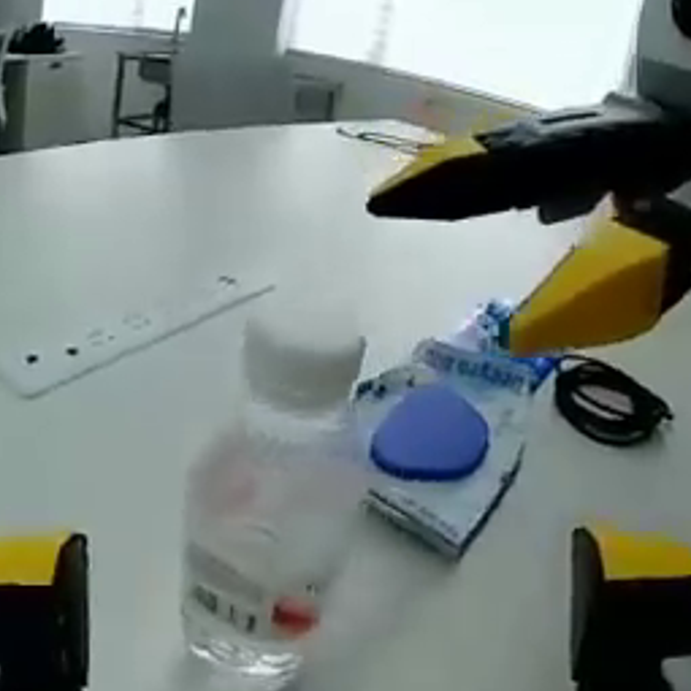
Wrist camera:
To swap the white power strip at (x=58, y=359) and the bottle at (x=275, y=483), which way should someone at the camera slide the bottle at (x=275, y=483), left or right? Answer: left
To get rid of the white power strip at (x=58, y=359) with a single half-width crop, which side should I cut away, right or left? Answer: left
Would the claim that the white cap at (x=299, y=348) is smaller than the bottle at (x=275, y=483) be incorrect for the real objects? Answer: no
